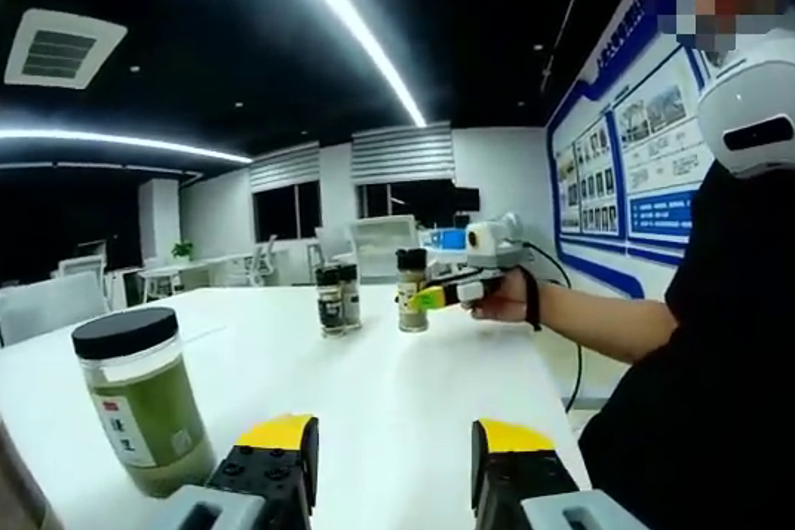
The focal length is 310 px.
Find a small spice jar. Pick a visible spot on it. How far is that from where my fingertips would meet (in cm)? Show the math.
Where the fingertips would meet: at (379, 401), depth ≈ 12.4 cm
Small spice jar: at (411, 262), depth ≈ 39.5 cm
Forward = object depth − fingertip depth = 39.5 − 12.4 = 27.1 cm
Right of the fingertips ≈ 3.5 cm
Down from the fingertips ≈ -7.4 cm
Straight-line distance = √(forward² + right² + down²) = √(27.1² + 3.5² + (-7.4)²) = 28.3 cm
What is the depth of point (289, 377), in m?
0.349
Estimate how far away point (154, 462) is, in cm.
13.4
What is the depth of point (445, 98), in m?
3.537
